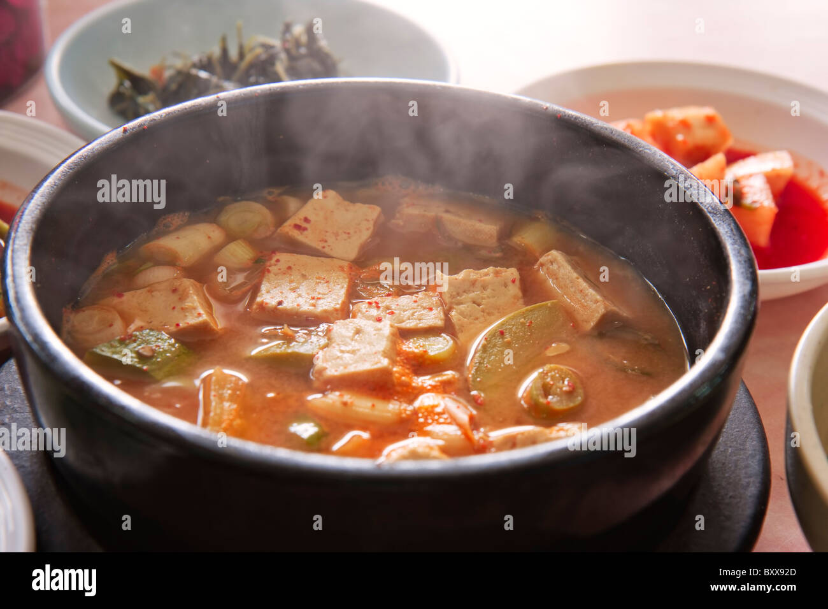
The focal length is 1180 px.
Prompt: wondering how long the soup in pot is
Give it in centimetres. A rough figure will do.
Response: 14 centimeters

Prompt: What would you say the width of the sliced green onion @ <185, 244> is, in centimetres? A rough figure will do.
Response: 1 centimeter

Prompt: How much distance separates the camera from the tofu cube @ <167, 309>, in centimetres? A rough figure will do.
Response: 27 centimeters

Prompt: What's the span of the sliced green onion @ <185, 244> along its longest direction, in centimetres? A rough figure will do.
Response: 2 centimeters

